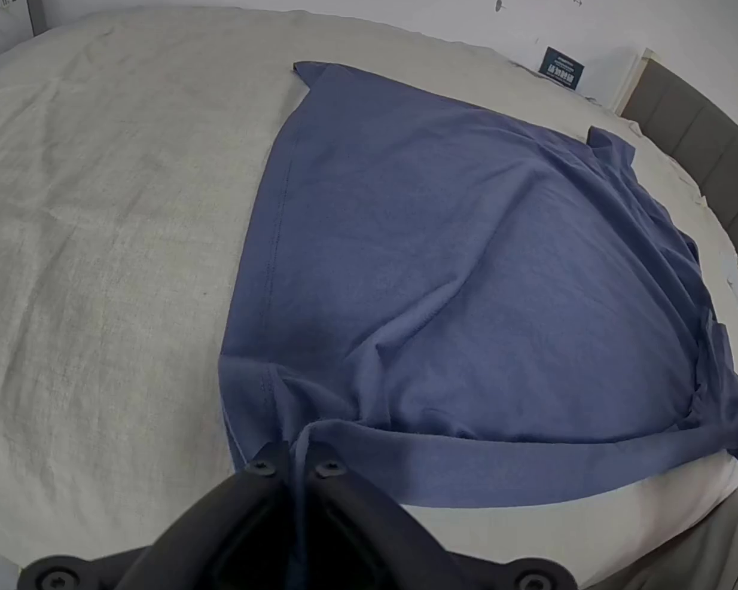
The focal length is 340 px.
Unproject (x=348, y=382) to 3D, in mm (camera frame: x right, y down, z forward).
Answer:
(-9, 41, 156)

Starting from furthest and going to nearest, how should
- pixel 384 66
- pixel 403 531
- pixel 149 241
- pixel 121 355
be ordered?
pixel 384 66
pixel 149 241
pixel 121 355
pixel 403 531

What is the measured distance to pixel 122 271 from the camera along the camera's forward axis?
0.504 ft

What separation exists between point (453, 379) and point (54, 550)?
8.39 inches

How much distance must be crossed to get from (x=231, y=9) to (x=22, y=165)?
33.17 inches

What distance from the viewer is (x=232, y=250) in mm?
182

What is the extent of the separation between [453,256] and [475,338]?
0.056 metres

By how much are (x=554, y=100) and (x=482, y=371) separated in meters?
0.774

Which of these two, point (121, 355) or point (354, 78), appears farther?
point (354, 78)

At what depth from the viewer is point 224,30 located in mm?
455

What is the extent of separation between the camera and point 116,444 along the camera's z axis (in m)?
0.108

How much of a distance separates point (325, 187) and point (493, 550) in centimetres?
24.7

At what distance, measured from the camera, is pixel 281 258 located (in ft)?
0.609

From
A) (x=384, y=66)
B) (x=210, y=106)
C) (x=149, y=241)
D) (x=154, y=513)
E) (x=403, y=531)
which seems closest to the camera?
(x=403, y=531)

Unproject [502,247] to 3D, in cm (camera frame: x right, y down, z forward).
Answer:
(10.1, -3.5, 24.4)

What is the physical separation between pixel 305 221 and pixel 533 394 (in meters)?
0.175

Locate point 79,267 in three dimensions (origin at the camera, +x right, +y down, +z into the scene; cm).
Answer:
(-16.5, -1.7, 14.6)

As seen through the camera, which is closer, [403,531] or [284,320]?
[403,531]

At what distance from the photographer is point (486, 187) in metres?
0.277

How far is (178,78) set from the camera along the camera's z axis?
0.976 feet

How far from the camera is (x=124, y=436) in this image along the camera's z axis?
0.112 m

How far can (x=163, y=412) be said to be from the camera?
0.404ft

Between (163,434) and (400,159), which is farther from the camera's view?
(400,159)
